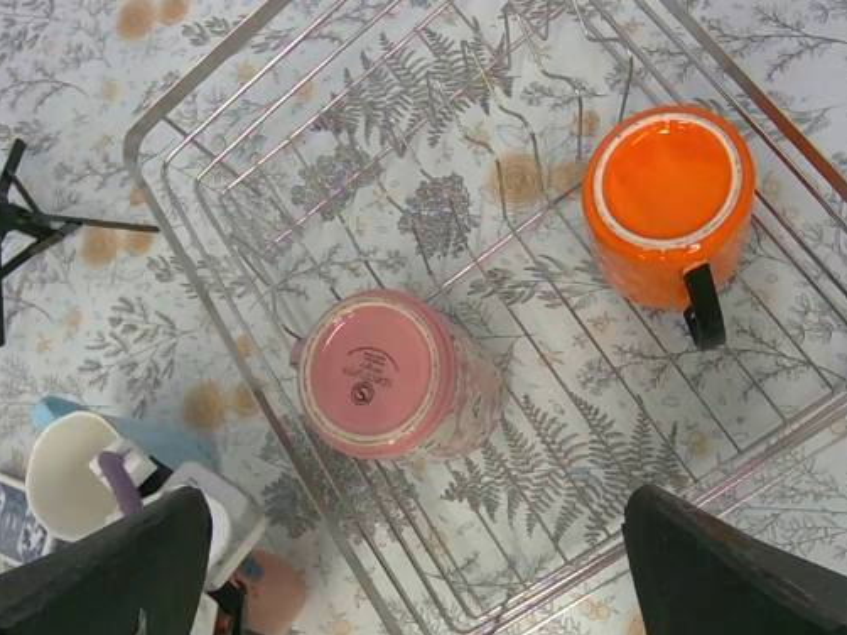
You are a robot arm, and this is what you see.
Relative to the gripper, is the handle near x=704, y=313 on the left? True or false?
False.

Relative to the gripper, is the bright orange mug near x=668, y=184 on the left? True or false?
False.

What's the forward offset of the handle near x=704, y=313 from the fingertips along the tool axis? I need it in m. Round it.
About 0.20 metres.

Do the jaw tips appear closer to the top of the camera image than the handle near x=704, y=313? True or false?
False.

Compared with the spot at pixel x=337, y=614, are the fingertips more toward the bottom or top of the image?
Top.

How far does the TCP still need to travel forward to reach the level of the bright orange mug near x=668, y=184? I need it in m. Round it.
About 0.24 metres.

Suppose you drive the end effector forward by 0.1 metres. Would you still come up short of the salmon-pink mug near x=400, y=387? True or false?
True.

